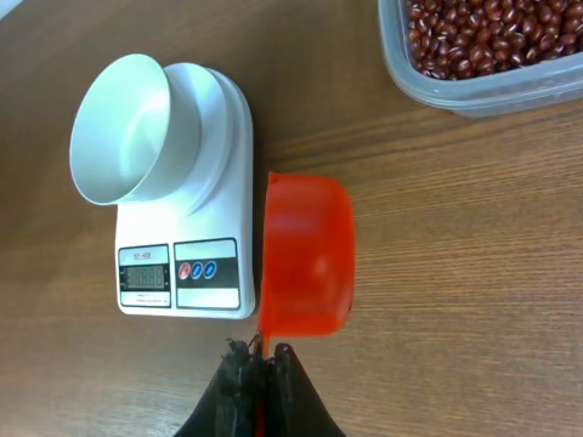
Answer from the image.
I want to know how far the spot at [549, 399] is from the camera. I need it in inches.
Maybe 8.4 inches.

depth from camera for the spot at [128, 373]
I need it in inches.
It's roughly 14.5 inches from the lens.

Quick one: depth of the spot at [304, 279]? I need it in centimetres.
The depth is 11.2 centimetres.

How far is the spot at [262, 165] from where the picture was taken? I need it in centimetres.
Somewhere near 32.8 centimetres.

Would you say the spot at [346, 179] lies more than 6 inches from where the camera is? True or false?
True

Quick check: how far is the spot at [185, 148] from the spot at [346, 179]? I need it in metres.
roughly 0.122 metres

